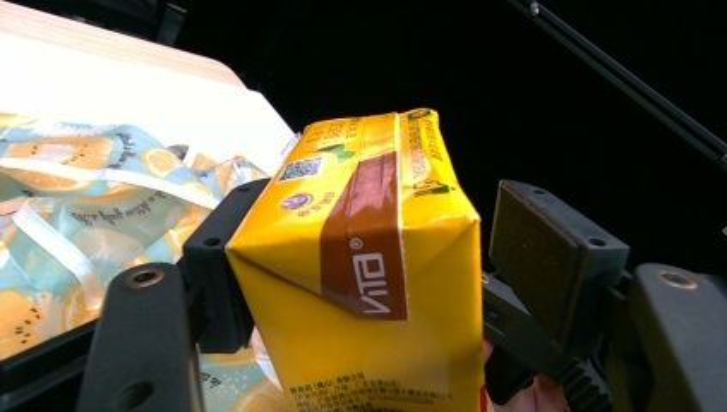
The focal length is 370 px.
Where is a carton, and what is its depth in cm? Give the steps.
Position in the image: (354, 244)
Edge pixels: (232, 265), (479, 259)
Span in the image = √((479 − 232)² + (265 − 259)²) = 247 px
Physical span ≈ 4.4 cm
Depth = focal length × physical span ÷ span in the image = 370 × 4.4 ÷ 247 = 6.6 cm
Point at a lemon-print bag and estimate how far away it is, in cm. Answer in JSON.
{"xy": [110, 198], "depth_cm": 17.0}
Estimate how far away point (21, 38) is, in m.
0.287
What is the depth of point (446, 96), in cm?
103.1
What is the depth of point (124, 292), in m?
0.065
